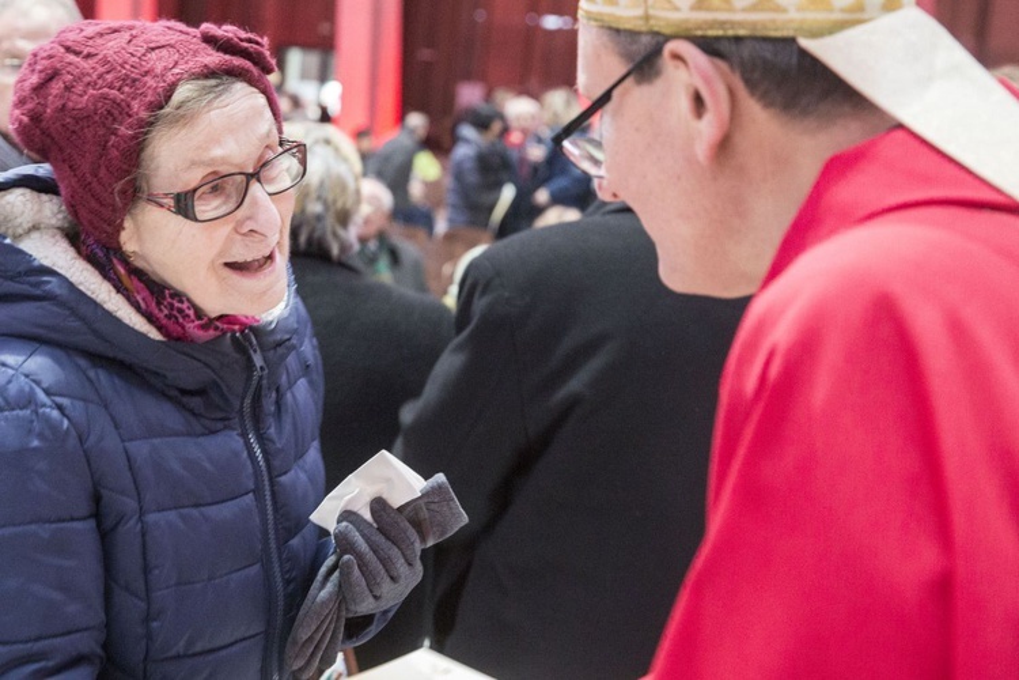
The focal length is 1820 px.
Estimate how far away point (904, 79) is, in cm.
117.7
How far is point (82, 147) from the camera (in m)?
1.503
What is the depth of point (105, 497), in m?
1.474
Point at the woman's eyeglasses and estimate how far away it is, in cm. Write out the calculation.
Pixel: (237, 187)
Edges: (152, 204), (306, 161)
Size in the image = √((306 − 152)² + (204 − 161)²) = 160 px
True size ≈ 13.6 cm
Depth = focal length × true size ÷ size in the image = 1820 × 13.6 ÷ 160 = 154.7 cm
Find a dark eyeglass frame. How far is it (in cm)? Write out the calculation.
Pixel: (189, 195)
Edges: (156, 207), (307, 155)
Size in the image = √((307 − 156)² + (207 − 155)²) = 160 px
True size ≈ 13.4 cm
Depth = focal length × true size ÷ size in the image = 1820 × 13.4 ÷ 160 = 152.4 cm
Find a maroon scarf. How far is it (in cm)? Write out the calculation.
Pixel: (159, 298)
Edges: (80, 248), (237, 332)
Size in the image = √((237 − 80)² + (332 − 248)²) = 178 px
True size ≈ 15.1 cm
Depth = focal length × true size ÷ size in the image = 1820 × 15.1 ÷ 178 = 154.4 cm
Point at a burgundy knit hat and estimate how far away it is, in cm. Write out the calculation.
Pixel: (117, 102)
Edges: (38, 157), (234, 26)
Size in the image = √((234 − 38)² + (157 − 26)²) = 236 px
True size ≈ 19.5 cm
Depth = focal length × true size ÷ size in the image = 1820 × 19.5 ÷ 236 = 150.4 cm
